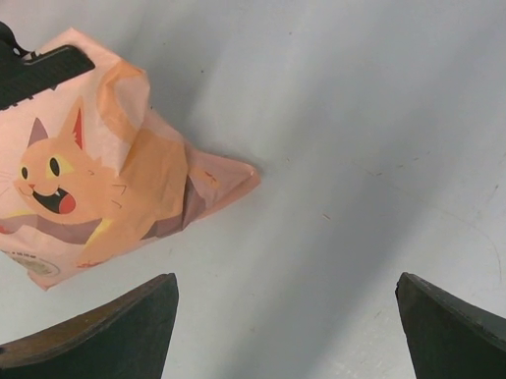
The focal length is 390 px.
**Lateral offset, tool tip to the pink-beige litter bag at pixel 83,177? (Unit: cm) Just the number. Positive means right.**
-14.7

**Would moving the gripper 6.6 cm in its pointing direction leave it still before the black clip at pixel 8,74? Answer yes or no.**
yes

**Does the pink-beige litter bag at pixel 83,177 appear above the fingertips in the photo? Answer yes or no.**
yes

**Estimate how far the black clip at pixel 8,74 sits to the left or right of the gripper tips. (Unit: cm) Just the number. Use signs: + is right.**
-17.5

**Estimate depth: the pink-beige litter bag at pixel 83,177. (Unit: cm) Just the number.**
27.5

